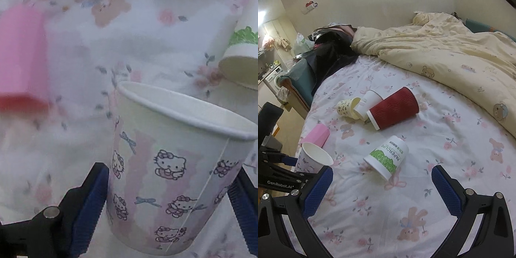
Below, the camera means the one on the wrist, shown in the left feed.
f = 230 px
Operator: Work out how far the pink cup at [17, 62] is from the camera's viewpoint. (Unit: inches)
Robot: 6.6 in or so.
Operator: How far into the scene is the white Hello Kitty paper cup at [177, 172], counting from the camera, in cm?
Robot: The depth is 8.1 cm.
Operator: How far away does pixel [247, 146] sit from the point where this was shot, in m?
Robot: It's roughly 0.080 m from the lens.
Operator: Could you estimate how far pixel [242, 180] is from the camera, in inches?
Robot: Roughly 3.7 in from the viewpoint.
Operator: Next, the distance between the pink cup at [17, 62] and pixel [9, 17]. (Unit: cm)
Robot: It's about 5.4 cm.
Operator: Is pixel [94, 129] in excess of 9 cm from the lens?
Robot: Yes
